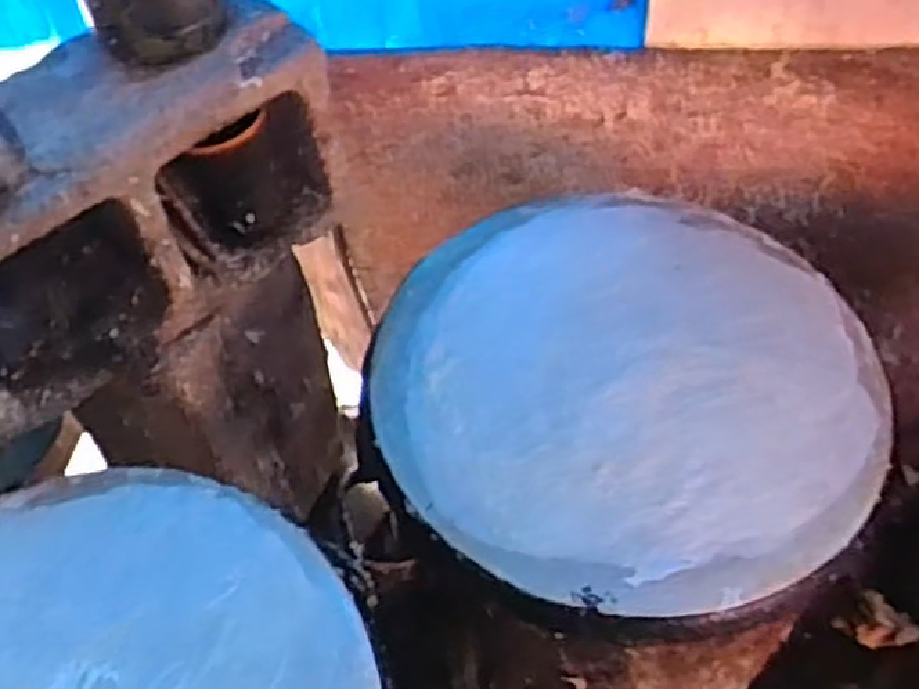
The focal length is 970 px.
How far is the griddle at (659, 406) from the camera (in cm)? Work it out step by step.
Edge pixels: (364, 406), (892, 406)
True span ≈ 39.9 cm
Span in the image = 892 - 364 = 528 px
Depth = focal length × true span / span in the image = 970 × 39.9 / 528 = 73.3 cm
